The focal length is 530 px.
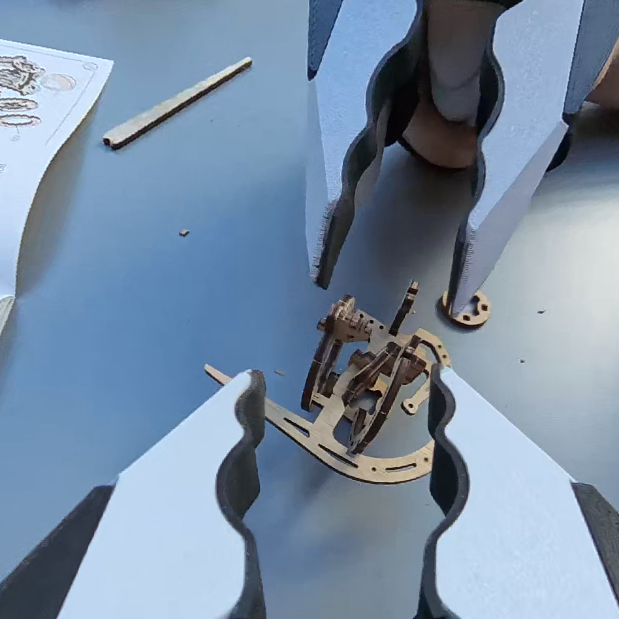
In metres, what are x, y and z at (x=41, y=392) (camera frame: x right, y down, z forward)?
(-0.091, 0.031, 0.188)

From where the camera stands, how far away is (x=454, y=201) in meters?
0.271

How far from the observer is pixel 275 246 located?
0.241 metres

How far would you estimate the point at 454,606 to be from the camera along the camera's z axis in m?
0.063

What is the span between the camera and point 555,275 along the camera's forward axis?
248 millimetres

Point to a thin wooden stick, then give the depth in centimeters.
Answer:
(178,102), 28.4 centimeters

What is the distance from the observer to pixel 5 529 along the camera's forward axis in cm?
15.8

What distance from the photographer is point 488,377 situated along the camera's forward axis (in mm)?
210

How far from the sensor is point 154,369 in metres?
0.197

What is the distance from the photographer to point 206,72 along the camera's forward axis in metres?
0.308

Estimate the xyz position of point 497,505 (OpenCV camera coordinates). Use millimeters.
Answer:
(32, 33, 80)

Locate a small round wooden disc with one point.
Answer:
[467, 318]
